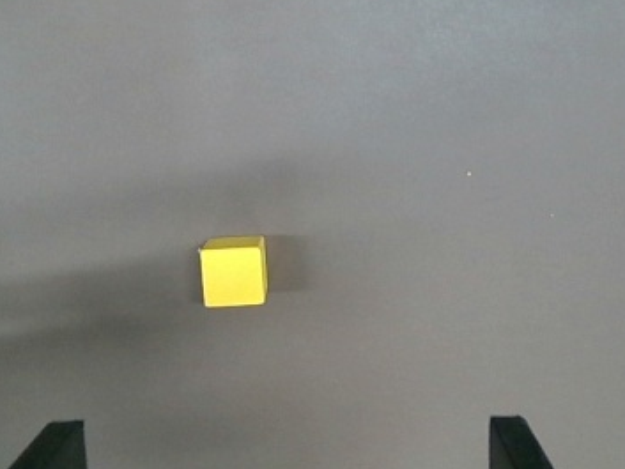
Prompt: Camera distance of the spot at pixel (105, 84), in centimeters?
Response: It's roughly 58.7 cm from the lens.

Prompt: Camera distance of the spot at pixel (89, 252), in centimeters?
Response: It's roughly 62.2 cm from the lens.

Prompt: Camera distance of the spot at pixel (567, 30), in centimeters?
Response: It's roughly 55.7 cm from the lens.

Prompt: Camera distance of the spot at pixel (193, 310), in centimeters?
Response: It's roughly 63.0 cm from the lens.

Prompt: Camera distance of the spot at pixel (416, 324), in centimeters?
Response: It's roughly 62.2 cm from the lens.

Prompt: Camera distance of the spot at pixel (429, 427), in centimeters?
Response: It's roughly 64.4 cm from the lens.

